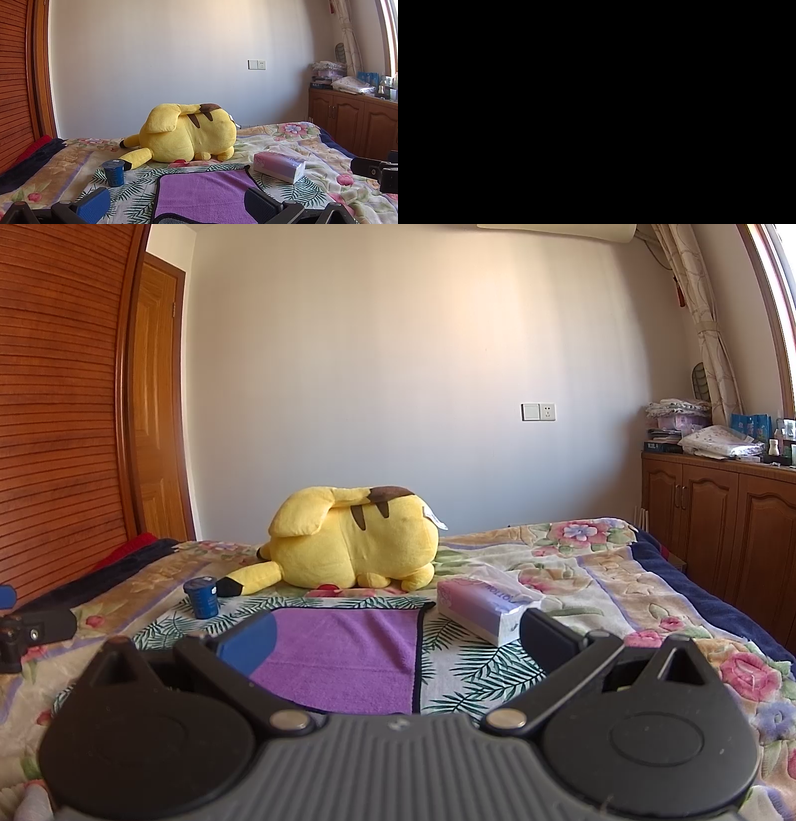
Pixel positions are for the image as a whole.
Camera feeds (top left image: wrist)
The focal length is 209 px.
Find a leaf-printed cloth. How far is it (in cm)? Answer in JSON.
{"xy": [132, 193], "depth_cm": 54.5}
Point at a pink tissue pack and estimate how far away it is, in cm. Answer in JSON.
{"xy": [279, 166], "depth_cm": 55.9}
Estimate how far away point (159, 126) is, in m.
0.74
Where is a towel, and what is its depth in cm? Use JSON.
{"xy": [204, 196], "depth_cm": 50.8}
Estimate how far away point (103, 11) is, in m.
1.51
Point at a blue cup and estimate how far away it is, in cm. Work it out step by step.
Position in the image: (114, 172)
Opposite edges: (113, 159), (113, 187)
Apparent size = 187 − 159 = 28 px
Physical size ≈ 8.0 cm
Depth = focal length × physical size ÷ apparent size = 209 × 8.0 ÷ 28 = 59.7 cm
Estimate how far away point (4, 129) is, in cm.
59.2
